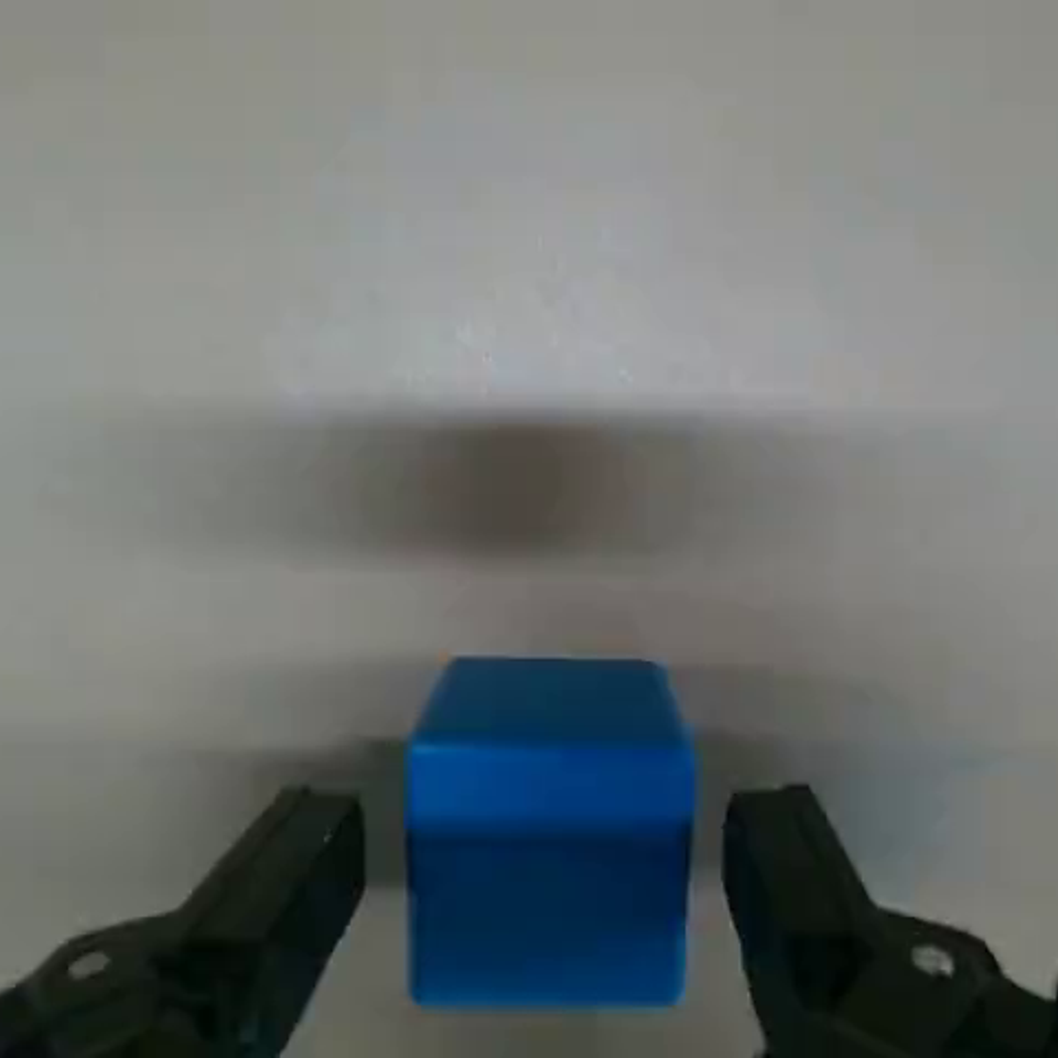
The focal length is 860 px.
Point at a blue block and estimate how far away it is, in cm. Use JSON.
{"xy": [549, 770], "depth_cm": 14.0}
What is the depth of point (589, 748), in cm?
14.1
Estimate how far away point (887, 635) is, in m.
0.192
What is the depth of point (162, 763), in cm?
18.8
